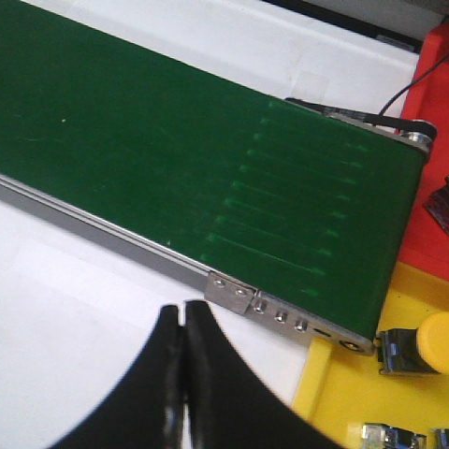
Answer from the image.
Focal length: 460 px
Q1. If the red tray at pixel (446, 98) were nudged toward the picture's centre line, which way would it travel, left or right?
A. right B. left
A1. B.

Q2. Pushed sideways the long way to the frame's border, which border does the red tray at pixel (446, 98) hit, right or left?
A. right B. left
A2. B.

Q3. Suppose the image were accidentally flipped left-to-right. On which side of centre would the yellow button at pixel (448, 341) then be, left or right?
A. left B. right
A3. A.

